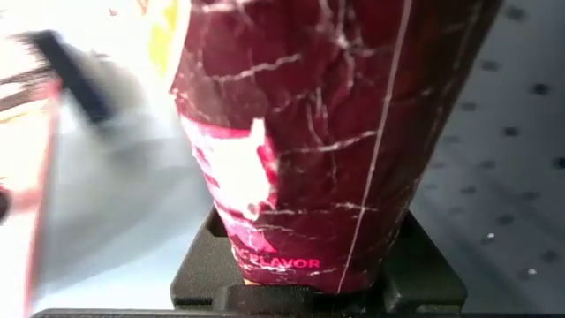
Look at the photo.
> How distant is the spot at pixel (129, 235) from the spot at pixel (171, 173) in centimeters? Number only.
6.9
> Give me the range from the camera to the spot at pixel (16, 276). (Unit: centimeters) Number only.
22.1
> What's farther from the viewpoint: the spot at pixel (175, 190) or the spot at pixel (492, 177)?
spot at pixel (175, 190)
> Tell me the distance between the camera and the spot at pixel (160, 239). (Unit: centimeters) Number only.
23.5
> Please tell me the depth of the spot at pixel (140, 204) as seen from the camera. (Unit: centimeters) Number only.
26.1
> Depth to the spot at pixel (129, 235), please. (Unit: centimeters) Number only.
24.0
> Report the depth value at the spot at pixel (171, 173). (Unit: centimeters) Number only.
28.4
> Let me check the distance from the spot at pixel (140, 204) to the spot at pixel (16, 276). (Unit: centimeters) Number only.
9.9
